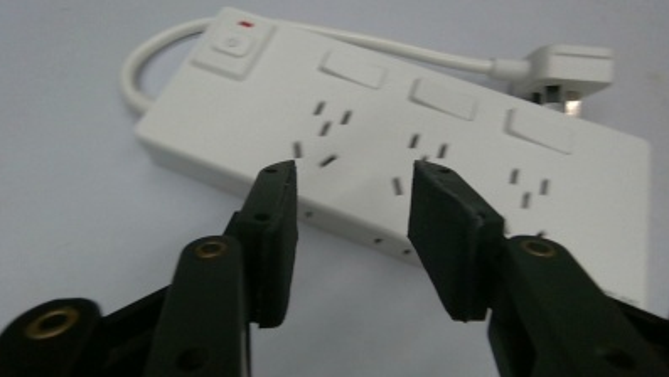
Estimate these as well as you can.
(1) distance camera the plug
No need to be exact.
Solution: 17 cm
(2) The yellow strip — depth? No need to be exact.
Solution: I don't see the yellow strip anywhere in the frame.
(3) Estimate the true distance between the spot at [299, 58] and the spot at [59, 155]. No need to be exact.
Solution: 13 cm
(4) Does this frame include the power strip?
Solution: yes
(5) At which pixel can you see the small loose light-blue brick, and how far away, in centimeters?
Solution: I can't tell, because I don't see any small loose light-blue brick.
